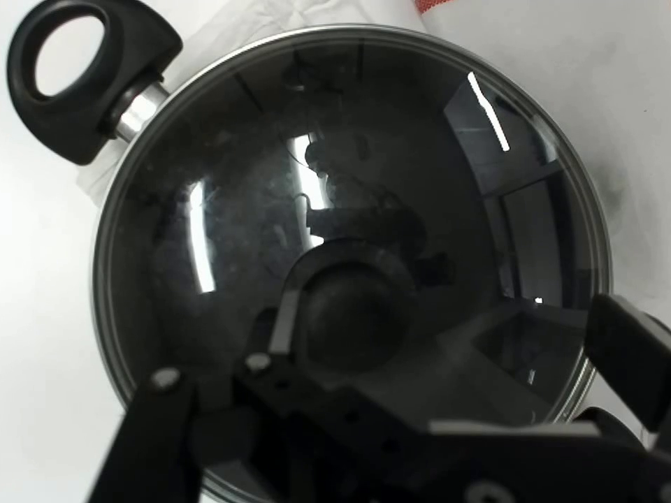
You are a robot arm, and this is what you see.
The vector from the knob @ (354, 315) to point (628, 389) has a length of 9 cm.
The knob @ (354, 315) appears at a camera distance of 19 cm.
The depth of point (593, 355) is 15 cm.
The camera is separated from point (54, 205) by 35 cm.
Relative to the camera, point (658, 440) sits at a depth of 9 cm.
